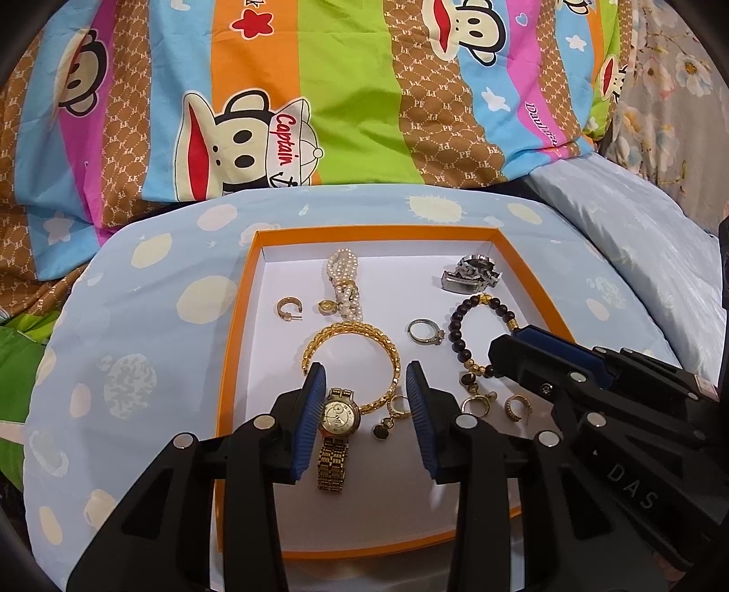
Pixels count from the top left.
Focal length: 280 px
Q: Let me know whether the small gold earring at (286, 308) is farther from the camera than 400 mm. (Y/N)
A: N
Q: How much extra depth does the orange-rimmed white tray at (236, 319) have over the point at (502, 462)?
A: Around 90 mm, I think.
Q: Measure the striped cartoon-monkey blanket at (273, 100) to the silver watch at (471, 273), straight line.
A: I get 346 mm.
Q: In this image, is the gold watch at (336, 431) over 300 mm away from the camera? (Y/N)
A: N
Q: Which of the silver watch at (471, 273) and the striped cartoon-monkey blanket at (273, 100) is at the greater distance from the camera?
A: The striped cartoon-monkey blanket.
